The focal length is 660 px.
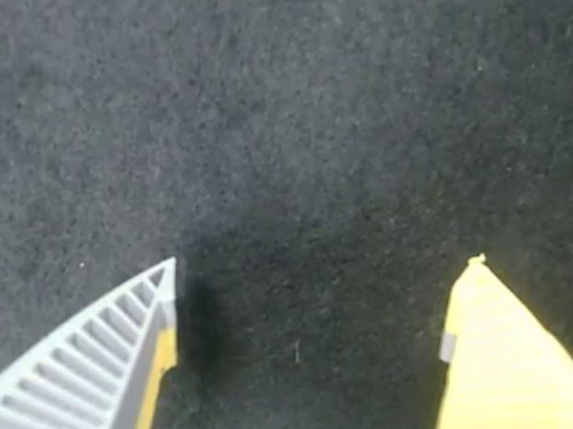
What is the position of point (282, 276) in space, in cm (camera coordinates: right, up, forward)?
(-0.1, -1.3, 13.6)

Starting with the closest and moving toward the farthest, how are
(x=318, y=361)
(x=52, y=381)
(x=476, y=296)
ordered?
(x=52, y=381) → (x=476, y=296) → (x=318, y=361)

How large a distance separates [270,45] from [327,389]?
0.071m

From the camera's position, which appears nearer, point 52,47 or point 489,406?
point 489,406

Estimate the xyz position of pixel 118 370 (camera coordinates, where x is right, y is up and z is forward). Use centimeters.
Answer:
(-2.4, -2.3, 9.5)

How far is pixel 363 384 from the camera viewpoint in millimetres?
141

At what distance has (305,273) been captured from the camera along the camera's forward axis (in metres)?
0.136

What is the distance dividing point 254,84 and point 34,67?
4.3 cm

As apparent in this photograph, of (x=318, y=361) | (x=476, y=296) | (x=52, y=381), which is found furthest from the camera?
(x=318, y=361)

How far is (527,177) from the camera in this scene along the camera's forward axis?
141 millimetres

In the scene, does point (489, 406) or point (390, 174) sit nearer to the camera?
point (489, 406)

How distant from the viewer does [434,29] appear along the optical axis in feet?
0.444

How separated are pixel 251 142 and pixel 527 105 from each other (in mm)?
57

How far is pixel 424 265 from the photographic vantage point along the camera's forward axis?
0.140m

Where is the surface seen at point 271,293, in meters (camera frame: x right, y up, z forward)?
(-0.003, -0.016, 0.136)

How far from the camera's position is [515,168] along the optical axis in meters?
0.141

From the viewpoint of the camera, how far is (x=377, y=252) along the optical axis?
0.138 metres

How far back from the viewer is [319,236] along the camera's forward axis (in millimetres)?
136

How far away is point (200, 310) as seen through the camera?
134 millimetres

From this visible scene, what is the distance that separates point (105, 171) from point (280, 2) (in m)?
0.049

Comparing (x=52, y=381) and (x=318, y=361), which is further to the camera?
(x=318, y=361)

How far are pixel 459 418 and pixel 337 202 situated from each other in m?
0.055

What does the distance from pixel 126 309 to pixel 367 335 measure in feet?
0.174
